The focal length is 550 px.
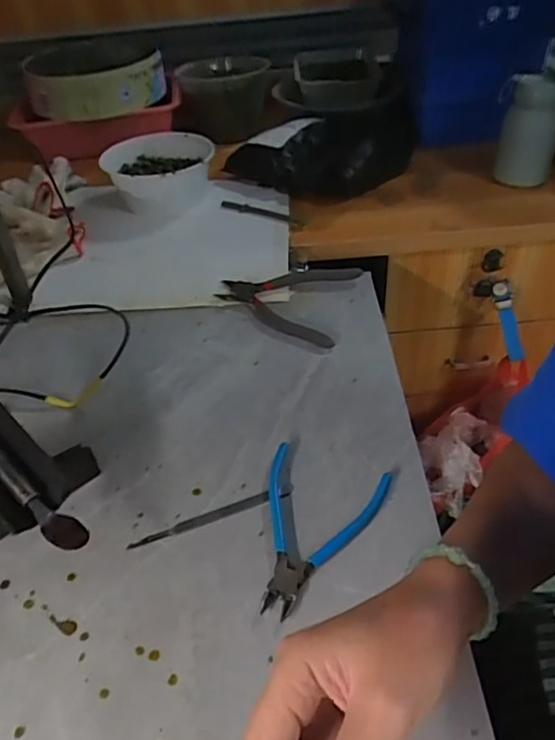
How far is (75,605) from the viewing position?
1.386 feet

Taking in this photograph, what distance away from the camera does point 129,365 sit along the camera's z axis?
2.031ft

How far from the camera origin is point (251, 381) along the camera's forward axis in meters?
0.595

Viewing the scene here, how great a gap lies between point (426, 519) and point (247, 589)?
0.507 ft

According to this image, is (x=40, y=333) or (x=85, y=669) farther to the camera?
(x=40, y=333)

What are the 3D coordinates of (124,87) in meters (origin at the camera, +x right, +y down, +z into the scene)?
(-0.286, -0.528, 1.035)

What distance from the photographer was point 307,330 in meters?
0.636

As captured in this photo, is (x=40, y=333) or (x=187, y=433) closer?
(x=187, y=433)

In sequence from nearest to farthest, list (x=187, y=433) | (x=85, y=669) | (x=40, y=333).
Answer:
1. (x=85, y=669)
2. (x=187, y=433)
3. (x=40, y=333)

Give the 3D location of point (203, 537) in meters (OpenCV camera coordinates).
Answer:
(-0.061, 0.138, 0.456)

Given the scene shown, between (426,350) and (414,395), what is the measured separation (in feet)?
0.345

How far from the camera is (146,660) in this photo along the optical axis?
38.9 centimetres

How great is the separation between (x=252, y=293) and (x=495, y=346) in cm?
45.1

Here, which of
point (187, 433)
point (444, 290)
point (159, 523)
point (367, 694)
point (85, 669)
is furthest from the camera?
point (444, 290)

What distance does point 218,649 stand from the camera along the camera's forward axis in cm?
38.9

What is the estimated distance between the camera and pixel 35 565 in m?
0.450

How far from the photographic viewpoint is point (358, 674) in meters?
0.242

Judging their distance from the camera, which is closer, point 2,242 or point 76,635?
point 76,635

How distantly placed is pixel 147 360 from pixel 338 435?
24.1 centimetres

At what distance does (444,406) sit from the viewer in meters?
1.015

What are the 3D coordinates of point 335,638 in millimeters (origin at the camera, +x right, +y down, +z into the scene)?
(27, 124, 255)

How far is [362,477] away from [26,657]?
11.42 inches

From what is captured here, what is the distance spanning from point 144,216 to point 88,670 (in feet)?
2.178
